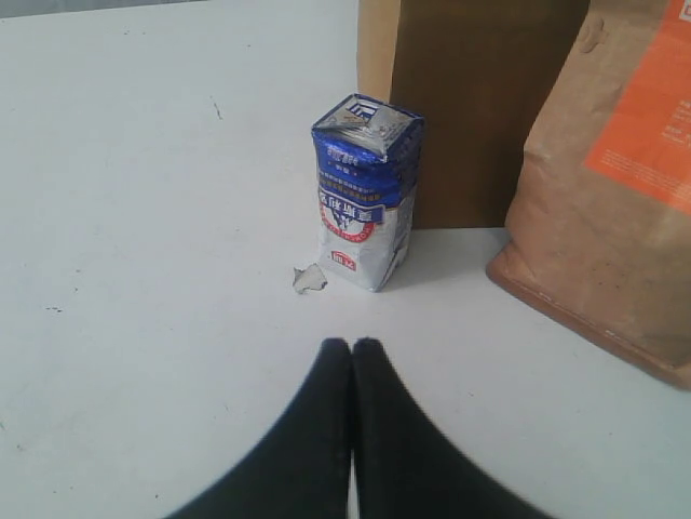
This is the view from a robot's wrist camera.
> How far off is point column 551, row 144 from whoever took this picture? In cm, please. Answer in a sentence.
From the viewpoint of this photo, point column 551, row 144 is 26 cm away.
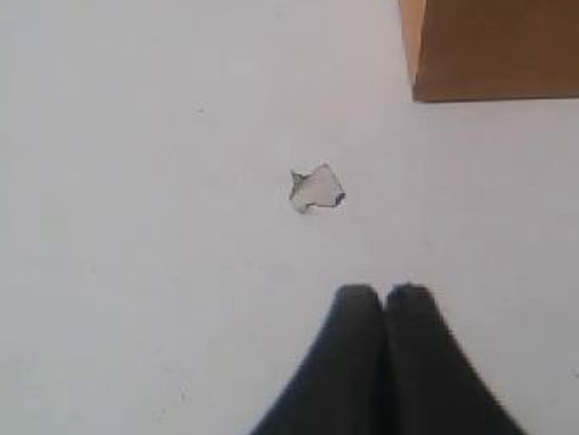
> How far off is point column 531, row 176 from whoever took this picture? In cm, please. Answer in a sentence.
From the viewpoint of this photo, point column 531, row 176 is 34 cm away.
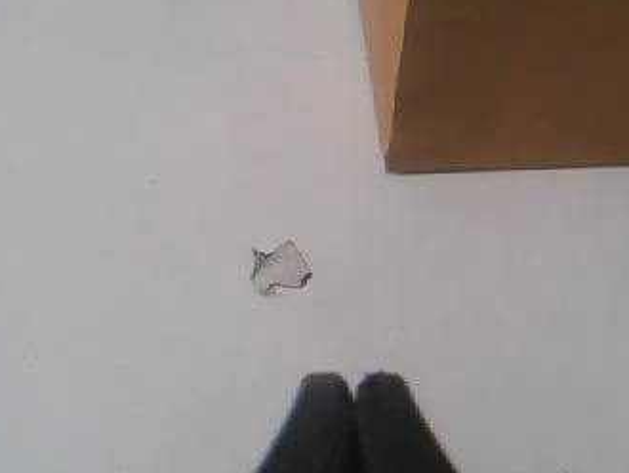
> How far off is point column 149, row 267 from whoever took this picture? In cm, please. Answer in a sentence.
From the viewpoint of this photo, point column 149, row 267 is 34 cm away.
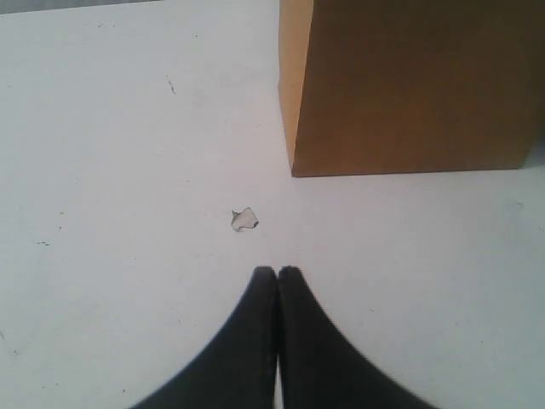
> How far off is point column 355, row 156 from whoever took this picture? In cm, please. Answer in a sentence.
From the viewpoint of this photo, point column 355, row 156 is 36 cm away.
